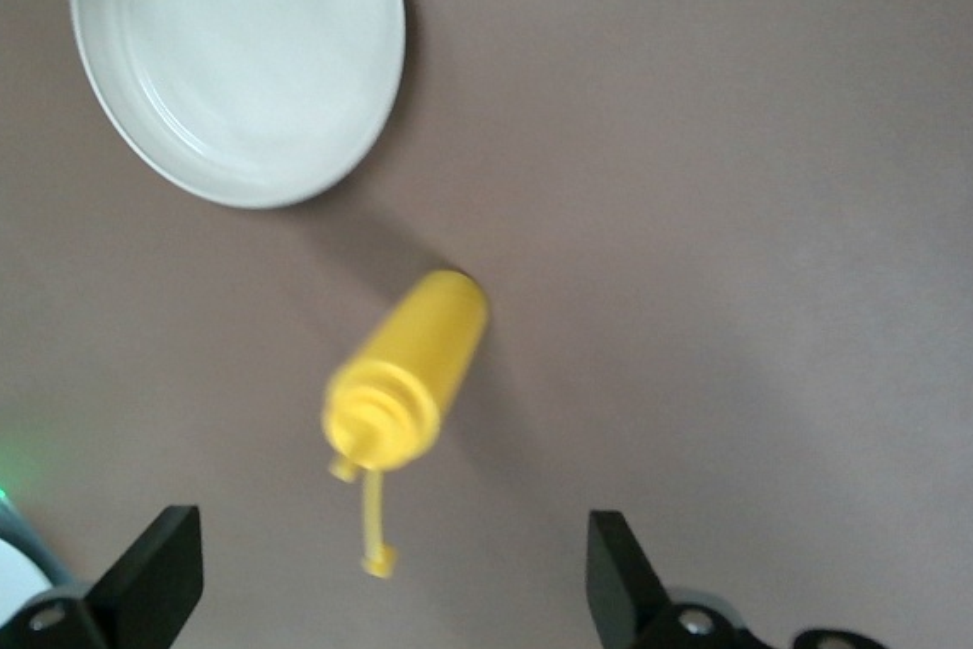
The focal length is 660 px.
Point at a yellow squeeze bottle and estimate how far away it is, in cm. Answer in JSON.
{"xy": [392, 394], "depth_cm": 27.7}
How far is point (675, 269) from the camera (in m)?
0.370
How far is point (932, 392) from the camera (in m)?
0.360
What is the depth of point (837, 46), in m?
0.316
